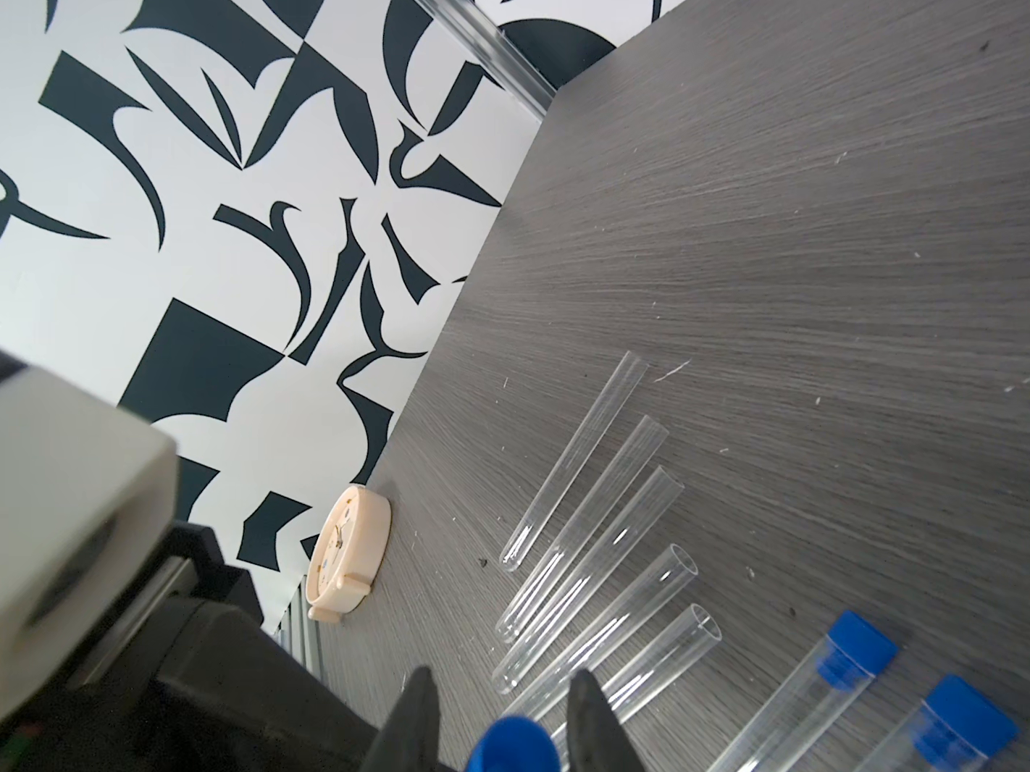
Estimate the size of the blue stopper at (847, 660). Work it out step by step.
Real span: about 2.3 cm
Edges: (829, 683), (874, 627)
Span in pixels = sqrt((874 - 829)^2 + (683 - 627)^2) = 72 px
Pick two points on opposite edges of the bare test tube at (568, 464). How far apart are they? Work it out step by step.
Real span: about 16.0 cm
Edges: (501, 567), (639, 357)
Span in pixels = sqrt((639 - 501)^2 + (567 - 357)^2) = 251 px
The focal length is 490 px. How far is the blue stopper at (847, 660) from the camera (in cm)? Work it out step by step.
Distance from the camera = focal length * real span / span in pixels = 490 * 2.3 / 72 = 15.7 cm
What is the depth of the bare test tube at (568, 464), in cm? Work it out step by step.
Distance from the camera = focal length * real span / span in pixels = 490 * 16.0 / 251 = 31.2 cm
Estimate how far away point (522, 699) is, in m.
0.265
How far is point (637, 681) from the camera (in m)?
0.216
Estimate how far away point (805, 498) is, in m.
0.188
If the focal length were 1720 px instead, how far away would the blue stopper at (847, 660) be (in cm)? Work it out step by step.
Distance from the camera = focal length * real span / span in pixels = 1720 * 2.3 / 72 = 54.9 cm
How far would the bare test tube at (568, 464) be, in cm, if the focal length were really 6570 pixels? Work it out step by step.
Distance from the camera = focal length * real span / span in pixels = 6570 * 16.0 / 251 = 418.8 cm
